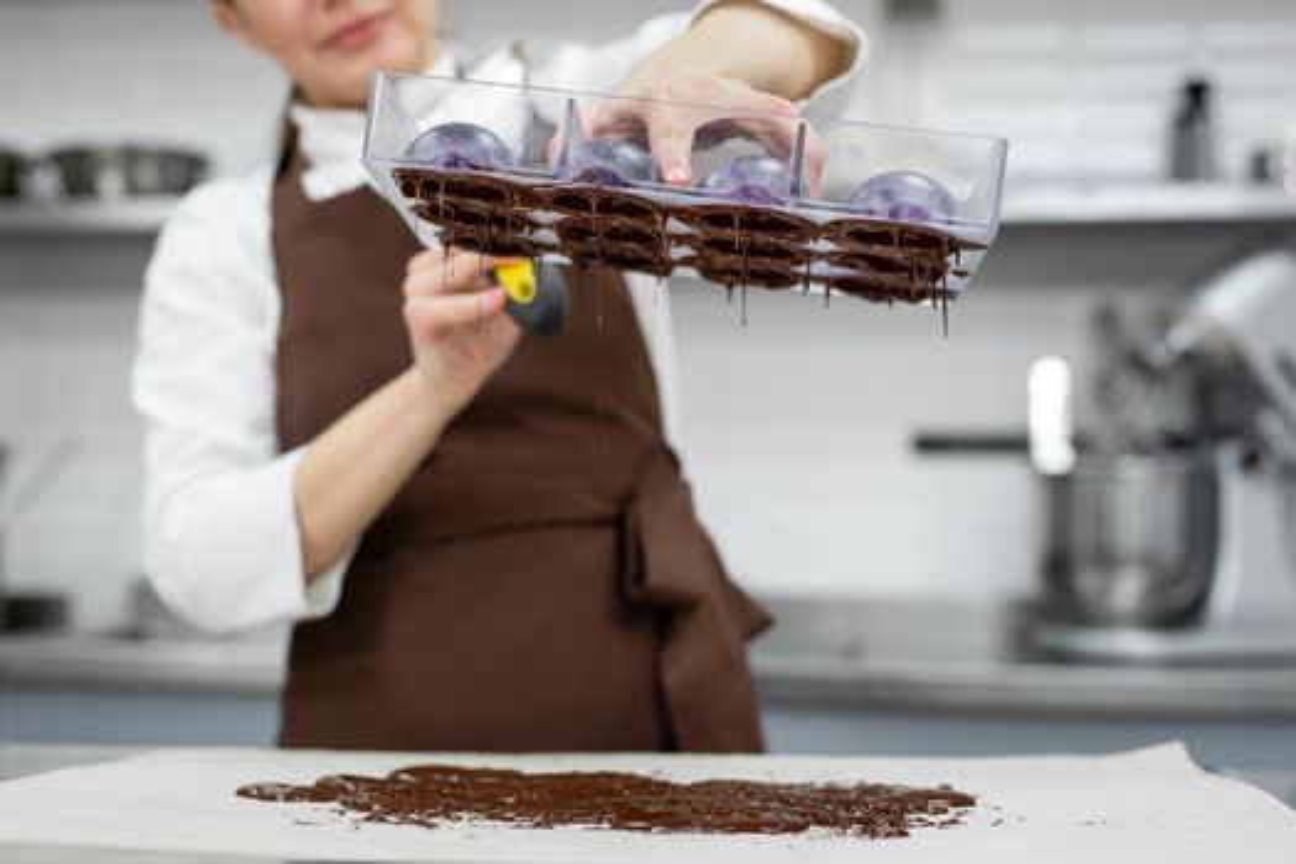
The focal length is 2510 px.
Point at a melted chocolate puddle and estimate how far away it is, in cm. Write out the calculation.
Location: (623, 801)
Edges: (238, 791), (968, 805)
Apparent span = √((968 - 238)² + (805 - 791)²) = 730 px
Real span ≈ 34.9 cm
Depth = focal length × real span / apparent span = 2510 × 34.9 / 730 = 120.0 cm
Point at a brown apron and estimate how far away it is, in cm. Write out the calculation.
Location: (504, 529)
Edges: (287, 159), (638, 746)
Apparent span = √((638 - 287)² + (746 - 159)²) = 684 px
Real span ≈ 40.1 cm
Depth = focal length × real span / apparent span = 2510 × 40.1 / 684 = 147.2 cm
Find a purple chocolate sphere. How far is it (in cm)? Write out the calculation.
Location: (460, 149)
Edges: (408, 146), (512, 151)
Apparent span = √((512 - 408)² + (151 - 146)²) = 104 px
Real span ≈ 4.6 cm
Depth = focal length × real span / apparent span = 2510 × 4.6 / 104 = 111.0 cm
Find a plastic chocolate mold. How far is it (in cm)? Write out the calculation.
Location: (702, 223)
Edges: (366, 149), (998, 223)
Apparent span = √((998 - 366)² + (223 - 149)²) = 636 px
Real span ≈ 28.6 cm
Depth = focal length × real span / apparent span = 2510 × 28.6 / 636 = 112.9 cm
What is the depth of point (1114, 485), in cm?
205.9
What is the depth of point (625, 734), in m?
1.477
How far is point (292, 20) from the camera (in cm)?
145.1
